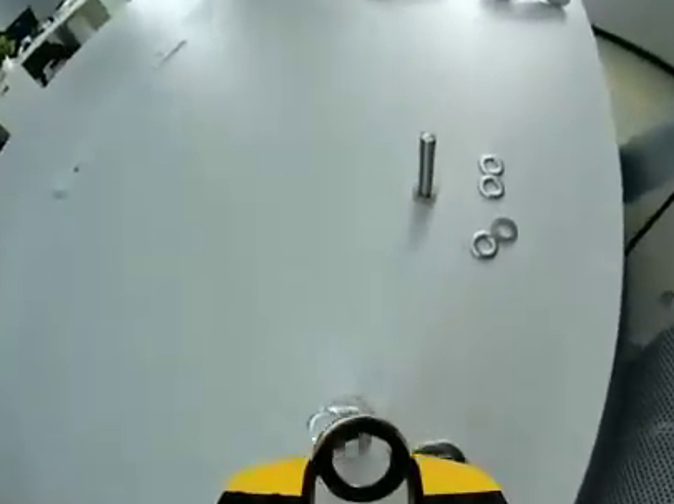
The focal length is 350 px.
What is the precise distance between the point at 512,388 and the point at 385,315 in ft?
0.29

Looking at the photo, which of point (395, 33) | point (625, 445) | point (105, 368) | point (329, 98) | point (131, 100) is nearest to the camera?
point (625, 445)

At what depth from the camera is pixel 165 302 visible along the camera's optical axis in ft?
0.80

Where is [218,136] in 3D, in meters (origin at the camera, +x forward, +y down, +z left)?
(0.307, -0.111, 0.111)

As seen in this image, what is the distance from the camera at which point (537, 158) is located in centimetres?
23.7

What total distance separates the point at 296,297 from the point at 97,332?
0.19 m

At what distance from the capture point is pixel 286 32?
14.78 inches

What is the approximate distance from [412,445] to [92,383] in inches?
10.22

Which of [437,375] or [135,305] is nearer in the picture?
[437,375]

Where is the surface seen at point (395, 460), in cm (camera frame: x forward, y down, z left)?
(11.1, 7.6, -2.1)

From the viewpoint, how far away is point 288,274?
233 millimetres

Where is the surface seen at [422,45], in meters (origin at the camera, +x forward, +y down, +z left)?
(0.318, -0.222, -0.085)

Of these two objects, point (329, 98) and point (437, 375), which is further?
point (329, 98)

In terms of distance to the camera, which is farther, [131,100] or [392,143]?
[131,100]

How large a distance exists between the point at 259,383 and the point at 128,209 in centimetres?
21.9

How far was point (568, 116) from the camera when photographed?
251 mm

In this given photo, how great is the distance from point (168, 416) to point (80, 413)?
0.11 metres

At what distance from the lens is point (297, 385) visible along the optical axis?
0.658 feet

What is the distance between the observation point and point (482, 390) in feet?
0.59

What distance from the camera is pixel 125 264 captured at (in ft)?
0.88

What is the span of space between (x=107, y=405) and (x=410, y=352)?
0.24m

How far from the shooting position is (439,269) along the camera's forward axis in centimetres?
21.4

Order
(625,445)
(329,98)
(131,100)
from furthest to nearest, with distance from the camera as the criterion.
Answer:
(131,100) > (329,98) > (625,445)
